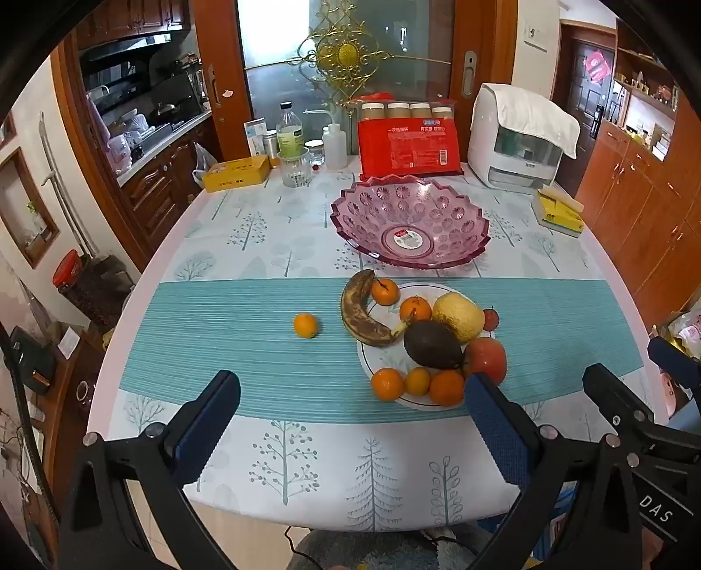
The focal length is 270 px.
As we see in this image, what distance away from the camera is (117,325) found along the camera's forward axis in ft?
1.265

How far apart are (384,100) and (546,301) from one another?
58.2 centimetres

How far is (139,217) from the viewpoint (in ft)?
3.571

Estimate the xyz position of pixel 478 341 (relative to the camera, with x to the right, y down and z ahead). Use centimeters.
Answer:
(15.9, 5.4, 30.0)

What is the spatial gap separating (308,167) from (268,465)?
2.068 ft

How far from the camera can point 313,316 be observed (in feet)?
1.202

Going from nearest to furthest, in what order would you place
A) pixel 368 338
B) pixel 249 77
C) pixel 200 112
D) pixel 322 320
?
pixel 368 338, pixel 322 320, pixel 249 77, pixel 200 112

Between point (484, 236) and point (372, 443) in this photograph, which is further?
point (484, 236)

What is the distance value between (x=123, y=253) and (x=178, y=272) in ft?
3.415

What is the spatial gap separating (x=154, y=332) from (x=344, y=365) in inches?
13.18

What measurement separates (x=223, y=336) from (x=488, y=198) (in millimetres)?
670

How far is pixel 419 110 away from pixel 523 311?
0.536 metres

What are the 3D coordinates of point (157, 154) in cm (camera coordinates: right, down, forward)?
(-114.1, -85.3, 114.2)

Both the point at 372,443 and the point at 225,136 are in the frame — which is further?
the point at 225,136

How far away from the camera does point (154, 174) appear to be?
1155 mm

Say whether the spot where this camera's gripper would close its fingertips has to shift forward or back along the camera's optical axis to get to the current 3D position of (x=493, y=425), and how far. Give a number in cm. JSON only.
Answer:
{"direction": "back", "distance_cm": 5.0}

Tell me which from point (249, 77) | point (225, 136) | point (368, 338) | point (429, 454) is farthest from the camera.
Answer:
point (225, 136)

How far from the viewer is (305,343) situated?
0.365 metres

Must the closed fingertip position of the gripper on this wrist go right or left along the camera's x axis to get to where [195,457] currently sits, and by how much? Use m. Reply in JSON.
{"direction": "left", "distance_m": 0.050}

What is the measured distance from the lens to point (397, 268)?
0.446 meters

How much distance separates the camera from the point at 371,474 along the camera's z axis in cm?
25.6

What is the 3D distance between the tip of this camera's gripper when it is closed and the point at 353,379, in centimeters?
21.3

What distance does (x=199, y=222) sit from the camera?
56.7 centimetres

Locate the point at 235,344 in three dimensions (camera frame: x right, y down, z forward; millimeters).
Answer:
(-165, 69, 365)

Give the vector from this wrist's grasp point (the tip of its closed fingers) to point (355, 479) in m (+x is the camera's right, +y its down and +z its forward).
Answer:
(0.008, 0.169, 0.123)

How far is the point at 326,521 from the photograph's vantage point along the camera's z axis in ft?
0.724

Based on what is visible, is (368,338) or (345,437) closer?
(345,437)
